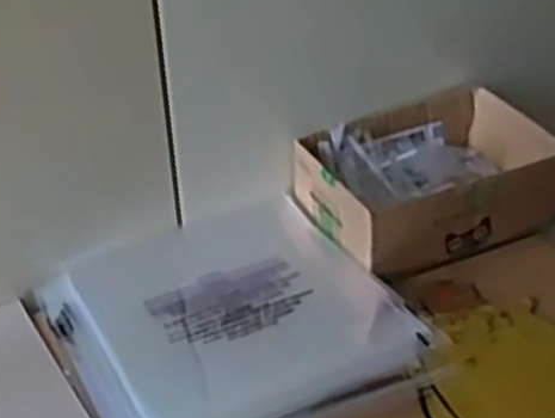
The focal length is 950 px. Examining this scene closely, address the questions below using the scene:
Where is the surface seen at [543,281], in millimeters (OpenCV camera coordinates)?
(205, 56, 754)

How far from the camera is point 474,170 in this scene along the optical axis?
0.845m

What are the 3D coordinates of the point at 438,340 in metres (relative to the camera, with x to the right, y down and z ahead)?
(0.113, 0.093, 0.680)

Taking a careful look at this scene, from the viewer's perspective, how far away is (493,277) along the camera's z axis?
75.7cm

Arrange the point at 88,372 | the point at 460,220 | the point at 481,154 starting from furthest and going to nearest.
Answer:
the point at 481,154, the point at 460,220, the point at 88,372

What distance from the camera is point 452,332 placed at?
70.8 centimetres

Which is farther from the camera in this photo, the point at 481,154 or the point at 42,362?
the point at 481,154

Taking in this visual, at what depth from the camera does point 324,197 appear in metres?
0.770

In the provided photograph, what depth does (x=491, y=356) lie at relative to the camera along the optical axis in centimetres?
69.5

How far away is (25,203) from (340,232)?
0.251 m

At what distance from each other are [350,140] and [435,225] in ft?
0.401

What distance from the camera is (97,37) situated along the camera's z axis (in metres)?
0.712

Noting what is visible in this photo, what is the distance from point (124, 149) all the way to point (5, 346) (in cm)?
17.8

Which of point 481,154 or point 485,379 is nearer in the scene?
point 485,379

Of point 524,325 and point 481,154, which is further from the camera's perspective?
point 481,154

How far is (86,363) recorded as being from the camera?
678 mm

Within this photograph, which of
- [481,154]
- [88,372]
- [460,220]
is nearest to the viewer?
[88,372]

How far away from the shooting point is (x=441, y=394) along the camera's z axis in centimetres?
65.7

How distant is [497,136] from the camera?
845 millimetres

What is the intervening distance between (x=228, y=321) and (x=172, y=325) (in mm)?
42

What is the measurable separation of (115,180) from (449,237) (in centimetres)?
26.6

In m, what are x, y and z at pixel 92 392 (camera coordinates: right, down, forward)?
(-0.130, 0.129, 0.660)

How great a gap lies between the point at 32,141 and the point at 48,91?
0.135 ft
